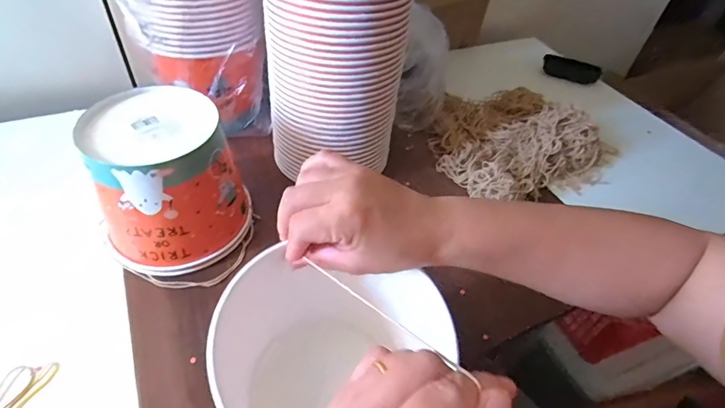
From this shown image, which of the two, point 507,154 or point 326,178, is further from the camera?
point 507,154

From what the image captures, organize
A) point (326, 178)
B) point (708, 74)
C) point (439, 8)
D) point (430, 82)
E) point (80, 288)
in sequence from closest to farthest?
point (326, 178) < point (80, 288) < point (430, 82) < point (439, 8) < point (708, 74)

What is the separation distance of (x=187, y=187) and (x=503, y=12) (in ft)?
3.84

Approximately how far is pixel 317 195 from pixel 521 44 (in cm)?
87.4

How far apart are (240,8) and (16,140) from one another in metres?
0.36

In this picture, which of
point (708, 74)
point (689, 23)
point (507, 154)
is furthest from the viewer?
point (708, 74)

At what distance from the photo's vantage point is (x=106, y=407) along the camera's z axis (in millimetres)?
361

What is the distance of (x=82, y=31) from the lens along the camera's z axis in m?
0.61

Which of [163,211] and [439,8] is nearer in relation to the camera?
[163,211]

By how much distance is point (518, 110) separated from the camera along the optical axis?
27.50 inches

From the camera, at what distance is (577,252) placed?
0.29 m

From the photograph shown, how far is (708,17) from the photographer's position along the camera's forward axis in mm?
1081

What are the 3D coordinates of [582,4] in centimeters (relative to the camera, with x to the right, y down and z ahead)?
(63.2, -57.0, 118.8)

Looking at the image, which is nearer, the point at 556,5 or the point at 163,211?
the point at 163,211

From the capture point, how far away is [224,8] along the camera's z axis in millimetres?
503

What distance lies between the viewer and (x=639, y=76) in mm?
1312

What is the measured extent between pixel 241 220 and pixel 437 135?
34.6cm

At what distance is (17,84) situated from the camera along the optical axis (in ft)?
2.12

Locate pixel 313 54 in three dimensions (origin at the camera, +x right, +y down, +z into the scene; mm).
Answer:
(-59, -181, 500)

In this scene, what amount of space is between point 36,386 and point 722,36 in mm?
1568

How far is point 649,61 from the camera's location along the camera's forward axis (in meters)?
1.26

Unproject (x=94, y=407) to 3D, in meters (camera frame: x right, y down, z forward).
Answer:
(-0.235, 0.178, 0.360)

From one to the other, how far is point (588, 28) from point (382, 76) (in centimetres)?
111.9
